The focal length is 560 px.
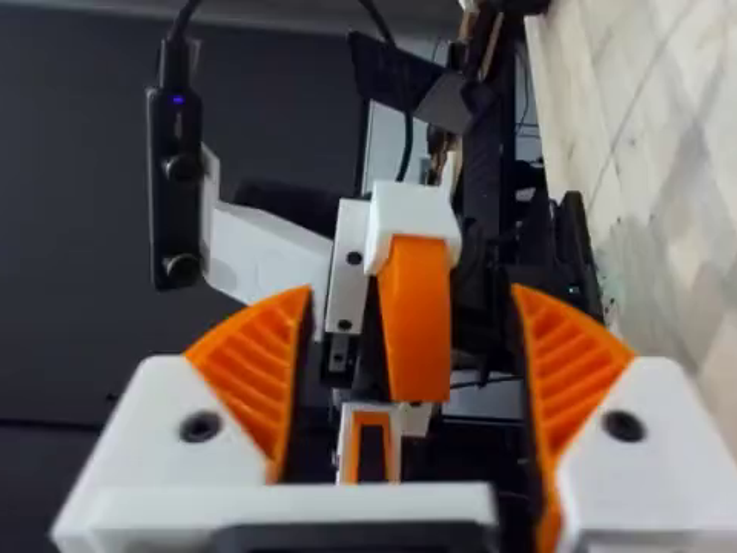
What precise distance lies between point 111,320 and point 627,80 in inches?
98.02

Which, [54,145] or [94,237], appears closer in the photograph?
[94,237]

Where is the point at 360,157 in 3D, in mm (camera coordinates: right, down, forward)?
(-41, -601, 2825)

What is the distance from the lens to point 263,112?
2.965m

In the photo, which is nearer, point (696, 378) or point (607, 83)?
point (696, 378)

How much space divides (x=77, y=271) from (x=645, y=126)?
267.9 cm

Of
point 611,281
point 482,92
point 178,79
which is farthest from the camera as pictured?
point 482,92

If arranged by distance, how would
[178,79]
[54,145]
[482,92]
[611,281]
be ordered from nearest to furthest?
[178,79]
[611,281]
[482,92]
[54,145]

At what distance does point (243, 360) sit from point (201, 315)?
2468 millimetres

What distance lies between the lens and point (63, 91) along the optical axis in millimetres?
2995

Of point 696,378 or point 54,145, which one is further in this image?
point 54,145

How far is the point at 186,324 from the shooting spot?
2.487m

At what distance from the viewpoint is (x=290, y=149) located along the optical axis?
2.864 metres

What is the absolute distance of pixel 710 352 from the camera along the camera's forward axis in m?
0.280

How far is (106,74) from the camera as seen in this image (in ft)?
10.013

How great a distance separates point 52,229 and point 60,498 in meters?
1.200

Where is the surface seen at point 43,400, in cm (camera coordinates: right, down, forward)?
(-131.6, 50.2, 235.0)

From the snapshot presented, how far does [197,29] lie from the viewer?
3196 mm

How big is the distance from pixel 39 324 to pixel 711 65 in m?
2.732

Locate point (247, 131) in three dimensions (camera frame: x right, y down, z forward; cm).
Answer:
(-61.8, -74.9, 291.6)

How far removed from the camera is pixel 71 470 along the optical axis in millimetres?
2231

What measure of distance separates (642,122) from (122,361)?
2.430 m

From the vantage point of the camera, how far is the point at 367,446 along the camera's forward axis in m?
0.301
